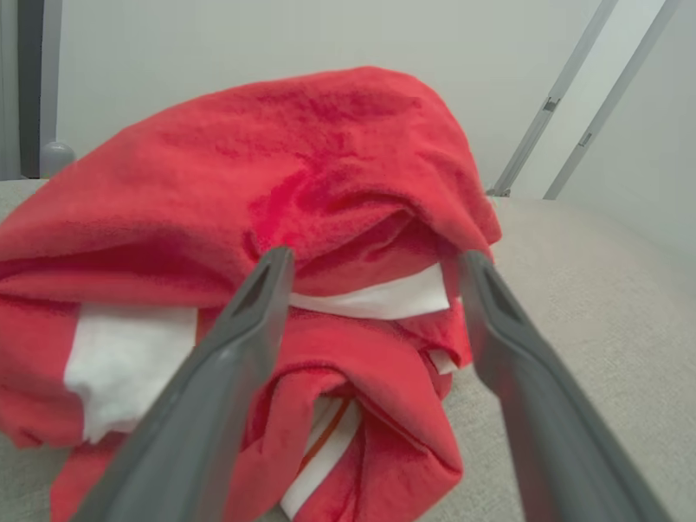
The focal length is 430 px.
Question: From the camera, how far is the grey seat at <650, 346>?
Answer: Looks like 14.8 in.

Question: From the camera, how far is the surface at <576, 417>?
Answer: Looks like 2.4 in.

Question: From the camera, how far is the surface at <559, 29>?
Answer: Looks like 36.3 in.

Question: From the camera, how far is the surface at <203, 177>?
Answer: Looks like 5.6 in.

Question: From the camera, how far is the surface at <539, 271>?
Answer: Looks like 17.1 in.

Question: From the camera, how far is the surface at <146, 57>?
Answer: Looks like 22.0 in.

